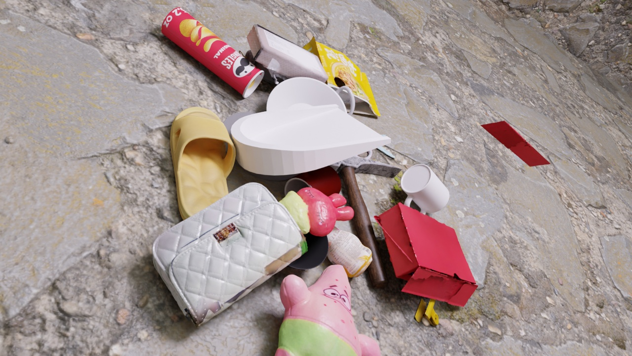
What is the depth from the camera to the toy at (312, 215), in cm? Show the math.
Edges: (292, 191), (325, 236)
Real size across the view ≈ 9.3 cm
Size in the image = √((325 - 292)² + (236 - 191)²) = 56 px
Focal length ≈ 450 px
Distance from the camera = focal length · real size / size in the image = 450 · 9.3 / 56 = 74.7 cm
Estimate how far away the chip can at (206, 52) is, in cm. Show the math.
Edges: (166, 16), (256, 88)
Real size across the view ≈ 24.4 cm
Size in the image = √((256 - 166)² + (88 - 16)²) = 115 px
Distance from the camera = focal length · real size / size in the image = 450 · 24.4 / 115 = 95.5 cm
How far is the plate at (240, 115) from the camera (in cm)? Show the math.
Edges: (232, 114), (278, 181)
Real size across the view ≈ 16.1 cm
Size in the image = √((278 - 232)² + (181 - 114)²) = 81 px
Distance from the camera = focal length · real size / size in the image = 450 · 16.1 / 81 = 89.4 cm
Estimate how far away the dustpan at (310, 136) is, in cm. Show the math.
Edges: (236, 159), (391, 140)
Real size across the view ≈ 28.6 cm
Size in the image = √((391 - 236)² + (159 - 140)²) = 156 px
Distance from the camera = focal length · real size / size in the image = 450 · 28.6 / 156 = 82.5 cm
